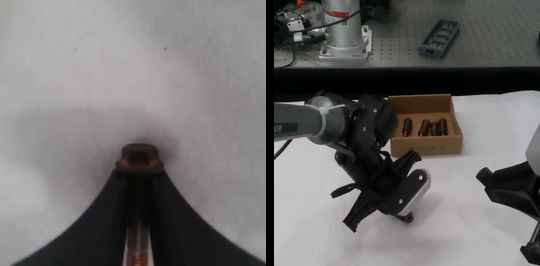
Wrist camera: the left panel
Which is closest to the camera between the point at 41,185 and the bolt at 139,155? The bolt at 139,155.
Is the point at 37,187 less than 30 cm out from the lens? Yes.
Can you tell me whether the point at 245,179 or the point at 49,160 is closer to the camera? The point at 245,179.
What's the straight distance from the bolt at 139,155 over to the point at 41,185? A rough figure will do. About 6 cm.
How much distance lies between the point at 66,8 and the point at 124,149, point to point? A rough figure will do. About 7 cm.
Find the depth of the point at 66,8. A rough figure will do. About 13 cm.
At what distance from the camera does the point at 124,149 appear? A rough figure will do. About 12 cm.
